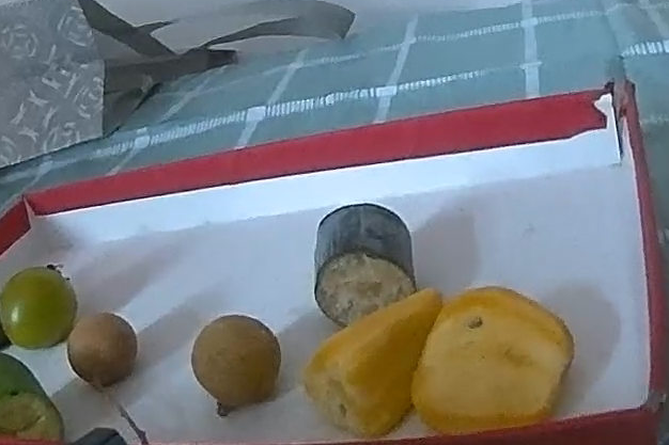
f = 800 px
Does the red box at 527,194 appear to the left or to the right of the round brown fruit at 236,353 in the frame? Right
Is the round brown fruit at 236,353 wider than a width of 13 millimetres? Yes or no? Yes
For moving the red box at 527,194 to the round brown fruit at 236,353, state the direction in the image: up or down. Down
